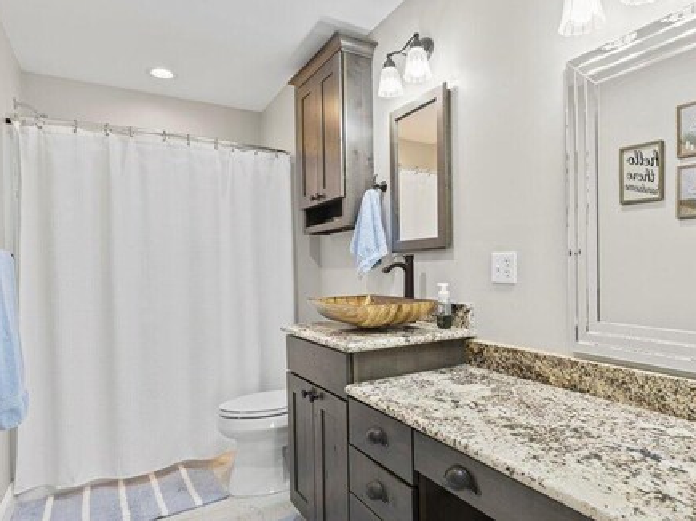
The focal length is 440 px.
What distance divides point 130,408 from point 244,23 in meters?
2.10

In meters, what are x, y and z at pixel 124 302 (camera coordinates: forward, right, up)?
(2.55, -1.21, -0.24)

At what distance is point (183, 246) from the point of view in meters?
2.70

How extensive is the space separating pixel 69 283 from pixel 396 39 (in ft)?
6.75

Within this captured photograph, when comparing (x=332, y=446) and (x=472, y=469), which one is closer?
(x=472, y=469)

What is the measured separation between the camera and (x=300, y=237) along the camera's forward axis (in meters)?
3.11

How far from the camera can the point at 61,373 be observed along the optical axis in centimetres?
241

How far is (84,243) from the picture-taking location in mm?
2488

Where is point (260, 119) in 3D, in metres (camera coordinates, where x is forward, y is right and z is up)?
(3.59, -0.67, 1.11)

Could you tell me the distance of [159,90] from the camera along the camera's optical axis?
125 inches

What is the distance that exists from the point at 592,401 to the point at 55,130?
2777 mm

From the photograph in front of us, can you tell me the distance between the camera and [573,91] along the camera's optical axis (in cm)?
126

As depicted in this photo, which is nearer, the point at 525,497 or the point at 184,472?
the point at 525,497

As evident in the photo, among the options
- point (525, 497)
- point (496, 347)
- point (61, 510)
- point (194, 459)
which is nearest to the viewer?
point (525, 497)

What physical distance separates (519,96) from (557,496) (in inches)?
48.9

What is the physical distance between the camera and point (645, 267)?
3.55ft

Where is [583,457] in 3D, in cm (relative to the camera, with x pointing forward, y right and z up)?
(80, 46, -39)

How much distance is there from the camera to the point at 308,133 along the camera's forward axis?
2.58 metres

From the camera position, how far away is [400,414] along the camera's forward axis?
1.11m

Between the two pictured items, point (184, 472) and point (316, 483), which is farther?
point (184, 472)

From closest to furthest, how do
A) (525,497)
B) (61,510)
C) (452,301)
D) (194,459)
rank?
(525,497) → (452,301) → (61,510) → (194,459)

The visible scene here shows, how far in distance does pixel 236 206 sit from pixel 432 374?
184 centimetres

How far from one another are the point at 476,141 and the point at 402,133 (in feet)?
1.47
